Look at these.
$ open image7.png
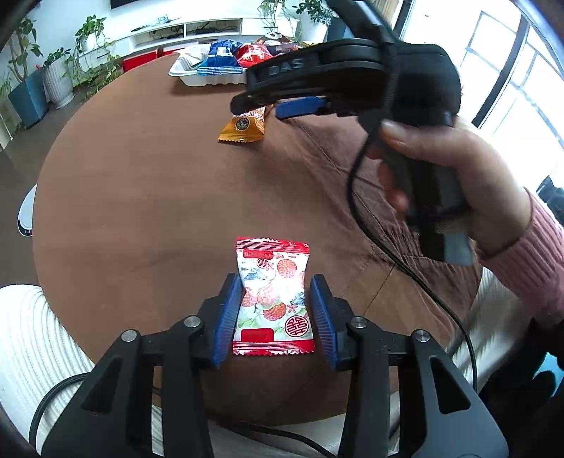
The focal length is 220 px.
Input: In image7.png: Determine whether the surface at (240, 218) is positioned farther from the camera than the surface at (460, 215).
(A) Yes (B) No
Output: A
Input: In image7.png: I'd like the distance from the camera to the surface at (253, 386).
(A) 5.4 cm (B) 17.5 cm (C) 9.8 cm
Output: C
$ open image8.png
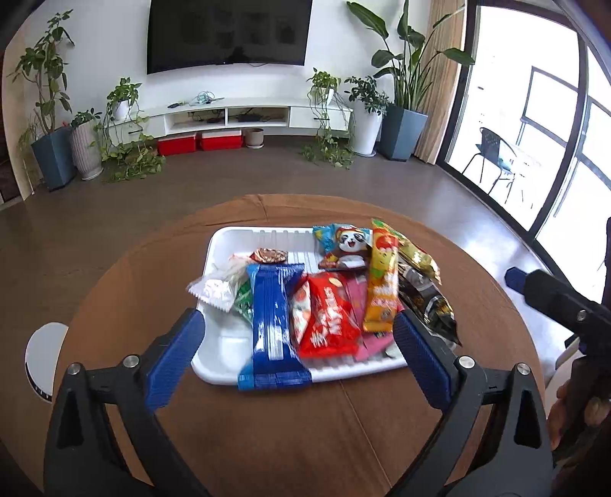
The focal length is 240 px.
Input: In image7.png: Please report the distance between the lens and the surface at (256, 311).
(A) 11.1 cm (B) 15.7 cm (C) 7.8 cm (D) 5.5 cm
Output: A
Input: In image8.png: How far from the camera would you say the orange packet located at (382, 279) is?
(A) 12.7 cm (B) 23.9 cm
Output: B
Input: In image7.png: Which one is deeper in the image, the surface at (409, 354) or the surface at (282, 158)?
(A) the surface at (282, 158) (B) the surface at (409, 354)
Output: A
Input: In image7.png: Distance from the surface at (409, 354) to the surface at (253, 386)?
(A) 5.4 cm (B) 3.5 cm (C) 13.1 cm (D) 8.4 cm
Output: D
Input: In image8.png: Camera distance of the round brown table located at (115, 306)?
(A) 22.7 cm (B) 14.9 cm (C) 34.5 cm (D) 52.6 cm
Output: A
